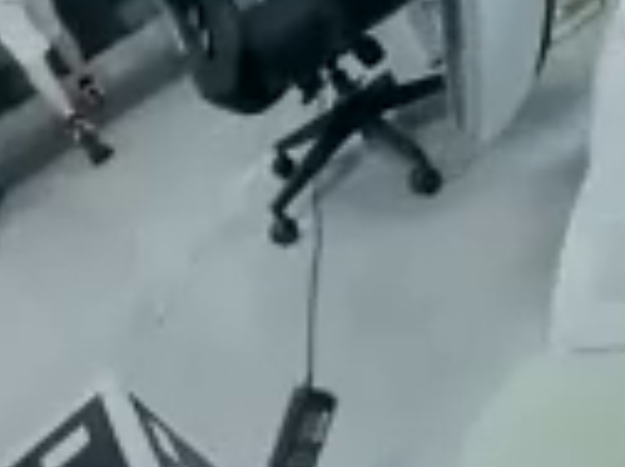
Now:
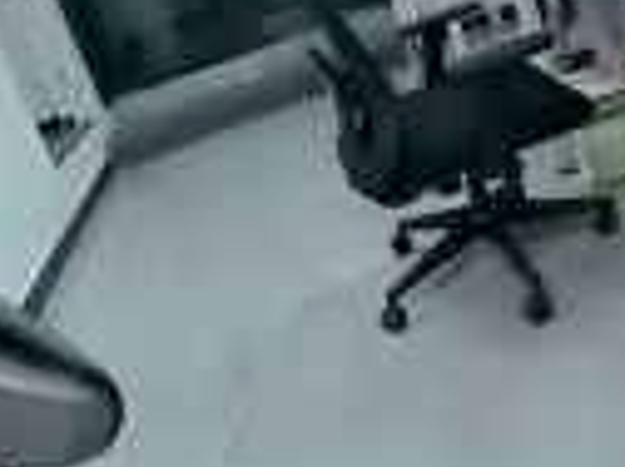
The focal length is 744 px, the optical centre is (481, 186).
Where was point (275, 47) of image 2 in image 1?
[137, 33]
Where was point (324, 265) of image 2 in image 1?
[212, 210]
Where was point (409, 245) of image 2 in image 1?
[289, 163]
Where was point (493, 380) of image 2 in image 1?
[389, 258]
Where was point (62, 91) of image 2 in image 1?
out of view
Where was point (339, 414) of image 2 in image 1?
[243, 333]
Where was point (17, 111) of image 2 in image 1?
out of view
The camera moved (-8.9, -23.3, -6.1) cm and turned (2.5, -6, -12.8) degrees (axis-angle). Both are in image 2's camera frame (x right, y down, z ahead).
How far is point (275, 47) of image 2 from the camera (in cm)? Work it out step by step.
Same point in image 1: (137, 33)
Lens distortion: too large to triangulate
Estimated depth ≈ 440.1 cm
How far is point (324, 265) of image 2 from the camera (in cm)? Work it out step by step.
Same point in image 1: (212, 210)
Lens distortion: too large to triangulate
Estimated depth ≈ 225.4 cm
